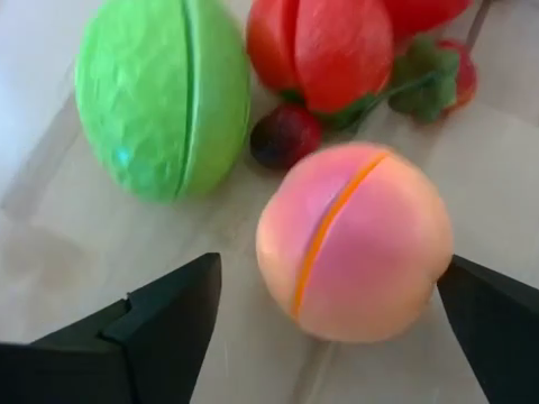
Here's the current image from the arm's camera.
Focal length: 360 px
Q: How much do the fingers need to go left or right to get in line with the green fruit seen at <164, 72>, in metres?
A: 0.044 metres left
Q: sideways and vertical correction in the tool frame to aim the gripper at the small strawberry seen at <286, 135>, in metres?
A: 0.014 metres left / 0.038 metres up
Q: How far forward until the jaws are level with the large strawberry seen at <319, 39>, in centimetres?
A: roughly 1.6 centimetres
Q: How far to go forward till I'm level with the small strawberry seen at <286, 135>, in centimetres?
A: roughly 1.6 centimetres
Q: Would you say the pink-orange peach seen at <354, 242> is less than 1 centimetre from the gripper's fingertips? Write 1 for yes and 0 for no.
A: 0
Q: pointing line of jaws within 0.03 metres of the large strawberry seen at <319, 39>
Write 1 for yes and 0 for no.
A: 0
